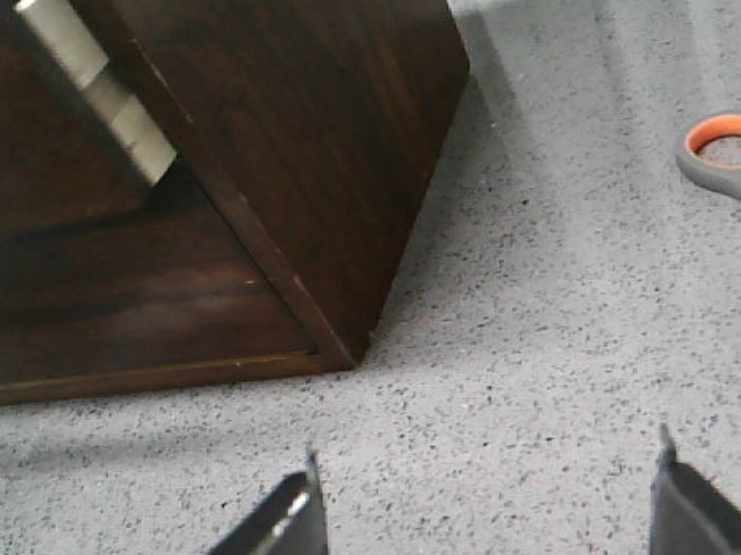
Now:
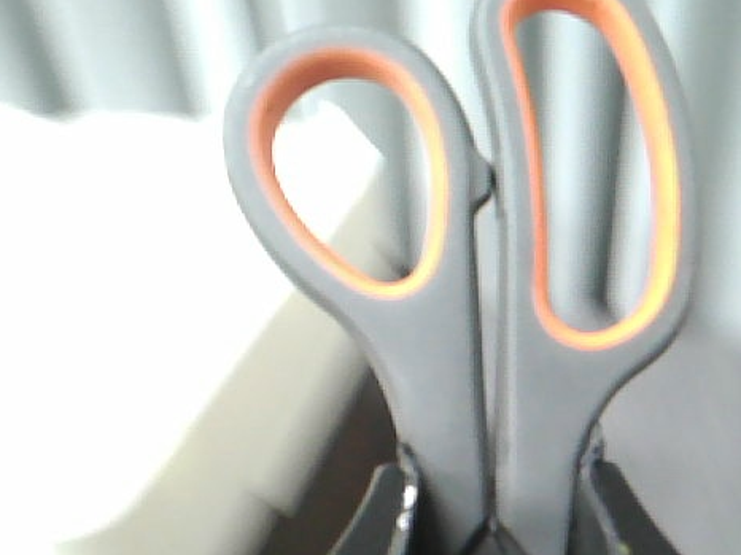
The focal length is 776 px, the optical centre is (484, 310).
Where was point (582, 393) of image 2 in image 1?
moved
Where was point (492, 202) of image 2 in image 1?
moved
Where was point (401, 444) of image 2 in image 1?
moved
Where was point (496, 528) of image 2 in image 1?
moved
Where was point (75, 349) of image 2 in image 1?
out of view
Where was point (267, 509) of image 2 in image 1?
out of view
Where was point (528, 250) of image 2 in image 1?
moved
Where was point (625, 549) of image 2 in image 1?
on the gripper
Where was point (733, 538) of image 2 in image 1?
out of view
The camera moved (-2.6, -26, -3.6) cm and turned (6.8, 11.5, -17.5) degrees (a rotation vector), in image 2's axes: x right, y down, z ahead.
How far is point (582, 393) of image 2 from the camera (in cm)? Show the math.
Same point in image 1: it moved, so can't triangulate
Depth: about 12.5 cm
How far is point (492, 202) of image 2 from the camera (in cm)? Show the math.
Same point in image 1: it moved, so can't triangulate
Depth: about 13.6 cm
